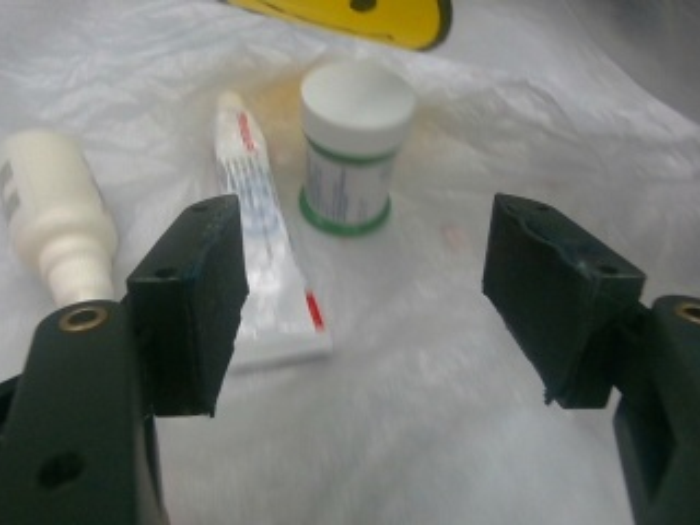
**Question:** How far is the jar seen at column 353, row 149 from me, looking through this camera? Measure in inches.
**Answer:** Approximately 6.3 in.

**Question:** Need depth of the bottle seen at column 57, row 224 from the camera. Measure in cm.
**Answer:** Approximately 15.0 cm.

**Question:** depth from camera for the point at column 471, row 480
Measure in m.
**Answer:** Approximately 0.140 m.

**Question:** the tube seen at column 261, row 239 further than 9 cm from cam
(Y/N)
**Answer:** Y.

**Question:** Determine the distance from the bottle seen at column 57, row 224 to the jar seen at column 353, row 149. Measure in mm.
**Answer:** Approximately 99 mm.

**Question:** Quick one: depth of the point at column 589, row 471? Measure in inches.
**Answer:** Approximately 5.7 in.

